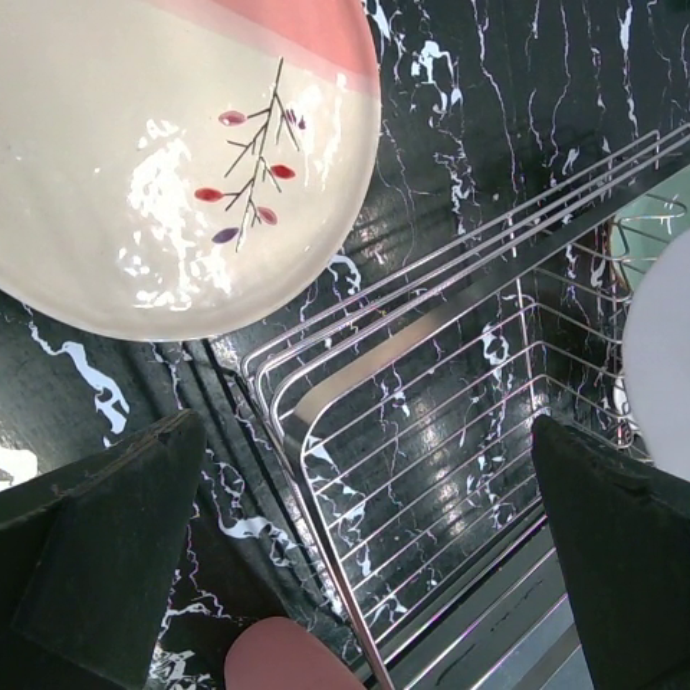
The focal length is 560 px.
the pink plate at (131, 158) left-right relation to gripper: left
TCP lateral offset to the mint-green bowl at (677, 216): right by 8.5 inches
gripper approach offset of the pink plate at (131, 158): 5.3 inches
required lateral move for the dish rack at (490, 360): right
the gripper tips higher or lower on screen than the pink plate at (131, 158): lower
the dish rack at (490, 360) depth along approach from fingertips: 7.4 inches
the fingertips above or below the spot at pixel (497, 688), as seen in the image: above
